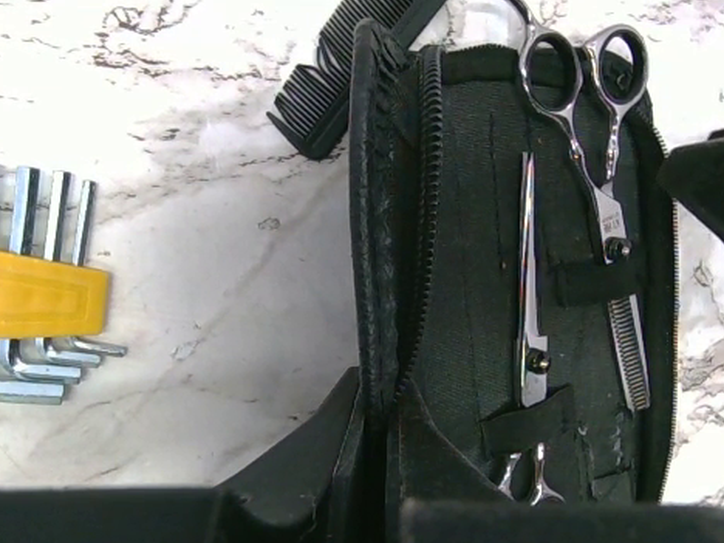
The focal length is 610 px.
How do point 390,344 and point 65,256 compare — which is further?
point 65,256

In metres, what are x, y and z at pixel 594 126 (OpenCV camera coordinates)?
(0.081, -0.051, 0.210)

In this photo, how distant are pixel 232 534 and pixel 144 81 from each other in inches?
6.05

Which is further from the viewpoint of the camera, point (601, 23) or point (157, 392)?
point (601, 23)

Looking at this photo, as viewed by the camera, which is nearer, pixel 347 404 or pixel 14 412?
pixel 347 404

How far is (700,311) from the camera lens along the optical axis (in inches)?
9.96

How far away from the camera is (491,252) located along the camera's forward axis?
202 millimetres

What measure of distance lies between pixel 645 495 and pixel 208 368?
19.0cm

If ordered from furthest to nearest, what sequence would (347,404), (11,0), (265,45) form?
(265,45), (11,0), (347,404)

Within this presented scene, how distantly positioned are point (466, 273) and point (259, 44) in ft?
0.304

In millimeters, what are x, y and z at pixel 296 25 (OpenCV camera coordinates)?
(-18, -69, 177)

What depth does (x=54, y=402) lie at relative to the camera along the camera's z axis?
0.161 m

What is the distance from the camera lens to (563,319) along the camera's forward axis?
0.216 m

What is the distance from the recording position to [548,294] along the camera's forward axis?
212 mm

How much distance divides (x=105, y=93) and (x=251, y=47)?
0.040 metres

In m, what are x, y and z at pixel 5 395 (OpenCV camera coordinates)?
(-0.089, 0.031, 0.155)

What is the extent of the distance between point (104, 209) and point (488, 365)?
12.8 centimetres

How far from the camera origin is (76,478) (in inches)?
6.68

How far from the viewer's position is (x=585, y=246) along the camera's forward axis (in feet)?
0.706

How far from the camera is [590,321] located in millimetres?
221

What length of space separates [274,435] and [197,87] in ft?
0.341

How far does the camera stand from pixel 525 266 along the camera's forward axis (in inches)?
8.08

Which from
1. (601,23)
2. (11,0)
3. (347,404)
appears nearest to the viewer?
(347,404)
